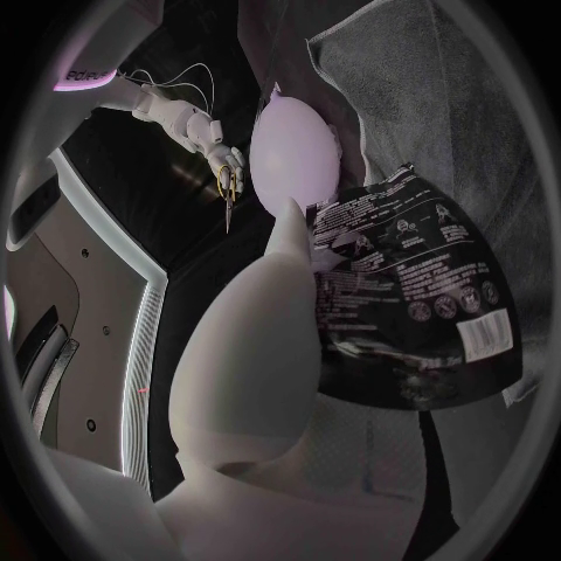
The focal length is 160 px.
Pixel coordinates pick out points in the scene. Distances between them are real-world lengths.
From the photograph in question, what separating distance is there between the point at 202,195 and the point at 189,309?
77.2 centimetres

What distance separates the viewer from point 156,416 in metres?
0.818

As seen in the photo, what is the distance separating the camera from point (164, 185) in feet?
3.355

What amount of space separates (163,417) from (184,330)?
572mm

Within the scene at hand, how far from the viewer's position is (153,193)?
1.024 metres

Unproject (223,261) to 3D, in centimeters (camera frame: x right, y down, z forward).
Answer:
(-44.2, -11.9, 115.3)

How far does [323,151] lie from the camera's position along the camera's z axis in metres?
0.202

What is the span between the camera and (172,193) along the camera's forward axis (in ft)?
3.581

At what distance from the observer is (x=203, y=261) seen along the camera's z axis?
1.289m

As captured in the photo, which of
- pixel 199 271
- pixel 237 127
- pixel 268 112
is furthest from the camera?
pixel 199 271

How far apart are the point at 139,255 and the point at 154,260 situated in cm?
18.4

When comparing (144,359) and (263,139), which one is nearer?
(263,139)

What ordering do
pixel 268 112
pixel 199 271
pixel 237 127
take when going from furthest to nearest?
pixel 199 271, pixel 237 127, pixel 268 112

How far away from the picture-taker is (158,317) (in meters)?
1.243

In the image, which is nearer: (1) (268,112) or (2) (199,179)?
(1) (268,112)

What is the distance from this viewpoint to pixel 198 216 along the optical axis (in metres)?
1.298

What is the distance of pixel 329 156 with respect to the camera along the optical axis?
20.7 centimetres

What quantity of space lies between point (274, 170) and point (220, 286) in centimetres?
94.3

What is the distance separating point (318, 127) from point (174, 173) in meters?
1.329

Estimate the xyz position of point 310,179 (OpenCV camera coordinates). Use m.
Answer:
(0.042, -0.121, 0.216)

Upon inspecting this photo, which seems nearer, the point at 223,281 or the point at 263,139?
the point at 263,139

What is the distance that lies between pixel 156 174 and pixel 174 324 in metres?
1.009

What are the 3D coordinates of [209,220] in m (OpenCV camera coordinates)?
(-0.675, -0.453, 1.355)
